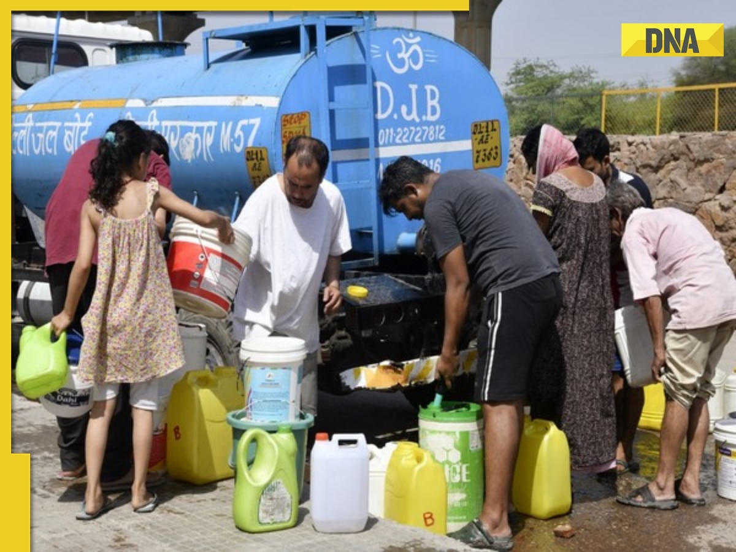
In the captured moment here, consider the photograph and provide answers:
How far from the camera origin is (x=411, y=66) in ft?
23.4

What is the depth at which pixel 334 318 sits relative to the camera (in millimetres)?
6539

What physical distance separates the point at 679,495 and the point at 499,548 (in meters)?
1.41

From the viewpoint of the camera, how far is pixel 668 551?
17.5 feet

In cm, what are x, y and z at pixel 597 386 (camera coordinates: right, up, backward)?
(123, -59, -595)

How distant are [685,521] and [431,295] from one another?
2.03m

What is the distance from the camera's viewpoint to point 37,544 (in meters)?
4.90

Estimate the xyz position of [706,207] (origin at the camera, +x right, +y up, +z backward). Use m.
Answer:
(4.87, 0.99, -15.93)

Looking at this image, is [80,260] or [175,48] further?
[175,48]

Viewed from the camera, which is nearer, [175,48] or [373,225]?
[373,225]

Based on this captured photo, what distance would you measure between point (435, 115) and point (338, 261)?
1618 millimetres

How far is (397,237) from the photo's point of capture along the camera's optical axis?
7234mm

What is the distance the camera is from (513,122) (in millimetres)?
27594

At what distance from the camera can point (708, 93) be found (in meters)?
20.2

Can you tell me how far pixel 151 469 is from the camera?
5.91m

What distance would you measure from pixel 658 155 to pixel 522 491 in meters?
12.1

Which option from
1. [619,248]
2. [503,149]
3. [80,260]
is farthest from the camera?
[503,149]

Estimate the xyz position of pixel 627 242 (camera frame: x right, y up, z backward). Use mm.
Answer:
(1390, 179, -5930)

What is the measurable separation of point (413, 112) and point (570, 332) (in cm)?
199

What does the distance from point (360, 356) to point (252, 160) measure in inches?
54.6

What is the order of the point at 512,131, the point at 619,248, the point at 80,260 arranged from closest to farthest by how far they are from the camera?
the point at 80,260 → the point at 619,248 → the point at 512,131

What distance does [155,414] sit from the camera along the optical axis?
5.86 meters
